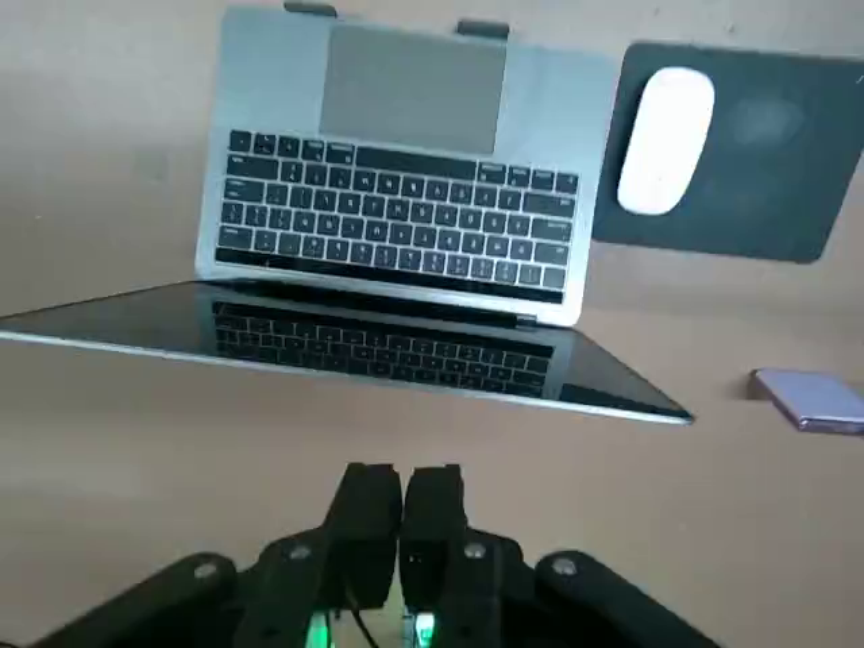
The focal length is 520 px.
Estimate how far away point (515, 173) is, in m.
0.403
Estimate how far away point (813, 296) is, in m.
0.482
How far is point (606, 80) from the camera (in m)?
0.398
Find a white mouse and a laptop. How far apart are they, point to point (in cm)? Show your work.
White mouse: pixel (664, 122), depth ≈ 41.2 cm
Laptop: pixel (405, 204), depth ≈ 40.4 cm
Offset in the image plane ≈ 21.6 cm
Depth offset = 41.2 - 40.4 = 0.8 cm
Distance = sqrt(offset in the image plane^2 + depth offset^2) = sqrt(21.6^2 + 0.8^2) = 21.6 cm
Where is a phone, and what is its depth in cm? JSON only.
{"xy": [810, 400], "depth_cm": 46.2}
